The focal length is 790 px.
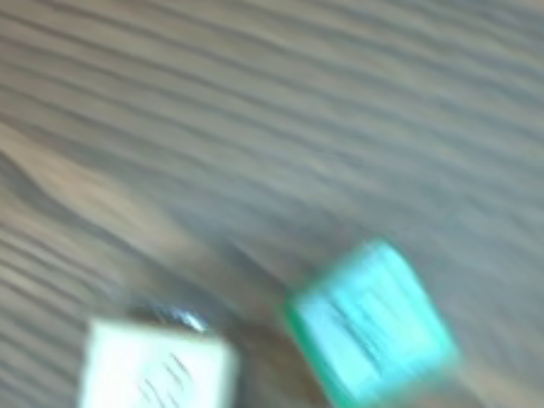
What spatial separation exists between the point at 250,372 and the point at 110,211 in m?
0.055

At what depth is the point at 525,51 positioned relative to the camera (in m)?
0.208

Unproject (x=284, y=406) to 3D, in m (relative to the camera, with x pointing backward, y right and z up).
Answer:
(-0.195, 0.003, -0.051)

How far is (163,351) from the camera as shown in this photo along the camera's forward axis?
0.547 ft

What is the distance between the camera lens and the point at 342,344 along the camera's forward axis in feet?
0.549

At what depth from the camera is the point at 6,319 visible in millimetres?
199

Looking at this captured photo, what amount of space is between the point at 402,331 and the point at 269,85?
76mm

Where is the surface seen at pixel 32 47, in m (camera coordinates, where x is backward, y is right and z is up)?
(-0.210, -0.063, 0.041)

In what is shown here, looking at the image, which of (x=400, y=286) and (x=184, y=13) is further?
(x=184, y=13)

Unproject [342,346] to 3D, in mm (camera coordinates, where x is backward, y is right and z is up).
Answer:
(-167, 15, -31)

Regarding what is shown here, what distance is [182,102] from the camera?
0.207 metres

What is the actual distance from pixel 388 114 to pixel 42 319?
0.339 feet

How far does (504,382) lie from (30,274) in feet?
0.407

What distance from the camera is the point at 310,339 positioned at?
16.7 centimetres

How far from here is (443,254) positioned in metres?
0.201

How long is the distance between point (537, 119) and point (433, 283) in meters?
0.051

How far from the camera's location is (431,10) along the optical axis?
0.690 ft

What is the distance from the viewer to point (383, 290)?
16.9 centimetres

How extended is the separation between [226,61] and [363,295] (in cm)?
7.6

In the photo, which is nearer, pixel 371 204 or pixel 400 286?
pixel 400 286
